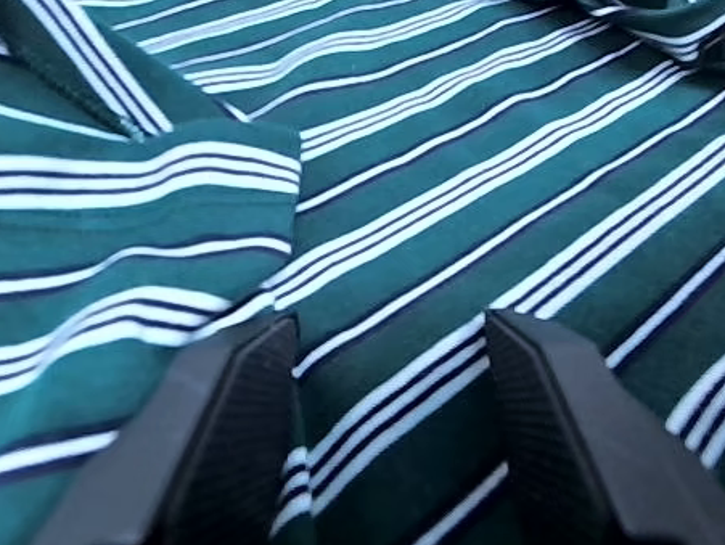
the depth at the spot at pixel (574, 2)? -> Around 19.0 cm
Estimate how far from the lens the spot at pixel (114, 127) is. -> Around 12.4 cm
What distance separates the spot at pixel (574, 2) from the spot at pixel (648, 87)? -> Around 5.0 cm
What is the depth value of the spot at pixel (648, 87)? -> Around 16.4 cm
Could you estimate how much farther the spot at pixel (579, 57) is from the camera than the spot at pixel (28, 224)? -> Around 6.7 cm
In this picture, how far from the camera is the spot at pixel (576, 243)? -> Around 12.3 cm
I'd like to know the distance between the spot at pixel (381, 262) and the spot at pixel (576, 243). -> Around 4.9 cm
